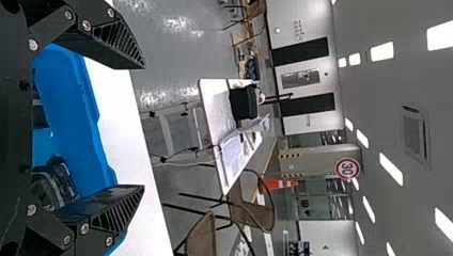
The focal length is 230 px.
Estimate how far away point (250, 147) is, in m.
1.770
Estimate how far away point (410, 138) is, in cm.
371.5
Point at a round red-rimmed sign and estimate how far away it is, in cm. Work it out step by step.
Location: (348, 165)
Endpoints: (336, 169), (359, 169)
Size in pixels = 359 − 336 = 23 px
True size ≈ 43.9 cm
Depth = focal length × true size / size in pixels = 230 × 43.9 / 23 = 439.0 cm
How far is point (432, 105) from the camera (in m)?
3.024
